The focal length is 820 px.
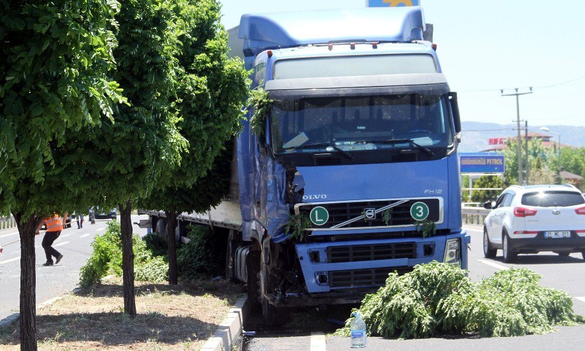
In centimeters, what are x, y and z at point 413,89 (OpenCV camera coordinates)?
(146, -104, 995)

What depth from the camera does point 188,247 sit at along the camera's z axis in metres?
16.0

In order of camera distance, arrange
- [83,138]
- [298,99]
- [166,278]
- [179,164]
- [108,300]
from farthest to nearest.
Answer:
[166,278]
[108,300]
[298,99]
[179,164]
[83,138]

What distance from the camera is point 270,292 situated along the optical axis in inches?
397

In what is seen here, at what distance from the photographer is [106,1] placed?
444cm

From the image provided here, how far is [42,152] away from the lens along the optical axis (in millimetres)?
4174

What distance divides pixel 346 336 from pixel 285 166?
2.09 meters

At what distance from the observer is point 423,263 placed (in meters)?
9.94

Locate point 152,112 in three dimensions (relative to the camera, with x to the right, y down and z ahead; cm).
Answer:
(-131, -59, 772)

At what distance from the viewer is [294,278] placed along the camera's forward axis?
9.99m

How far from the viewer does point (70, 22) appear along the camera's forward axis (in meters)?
3.93

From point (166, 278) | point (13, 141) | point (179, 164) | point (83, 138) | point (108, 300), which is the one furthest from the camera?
point (166, 278)

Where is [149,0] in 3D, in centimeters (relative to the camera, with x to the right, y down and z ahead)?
(-140, -171, 804)

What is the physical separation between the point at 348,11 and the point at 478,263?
903 centimetres

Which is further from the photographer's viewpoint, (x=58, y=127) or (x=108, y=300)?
(x=108, y=300)

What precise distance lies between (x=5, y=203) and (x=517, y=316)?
20.1ft

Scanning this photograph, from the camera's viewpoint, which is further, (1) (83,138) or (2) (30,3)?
(1) (83,138)

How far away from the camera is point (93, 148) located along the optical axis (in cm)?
683

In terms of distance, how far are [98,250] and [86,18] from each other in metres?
11.7

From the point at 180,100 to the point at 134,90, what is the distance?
1.43m

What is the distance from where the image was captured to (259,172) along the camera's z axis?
10.2m

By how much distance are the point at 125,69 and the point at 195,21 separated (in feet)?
9.93

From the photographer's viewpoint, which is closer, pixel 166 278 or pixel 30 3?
pixel 30 3
